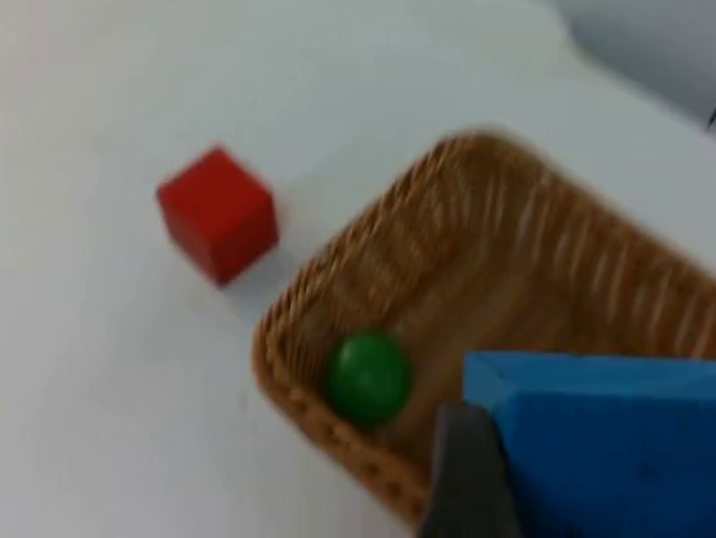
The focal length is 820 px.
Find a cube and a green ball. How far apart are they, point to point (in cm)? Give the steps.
Cube: at (215, 207), depth ≈ 44.8 cm
Green ball: at (368, 377), depth ≈ 39.3 cm
Gap across the image ≈ 11.7 cm
Depth gap = 44.8 − 39.3 = 5.5 cm
Distance = √(gap across the image² + depth gap²) = √(11.7² + 5.5²) = 12.9 cm
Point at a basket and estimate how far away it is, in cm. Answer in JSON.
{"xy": [481, 252], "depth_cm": 48.1}
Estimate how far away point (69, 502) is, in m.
0.399
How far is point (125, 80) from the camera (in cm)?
57.3
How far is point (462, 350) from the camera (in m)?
0.443
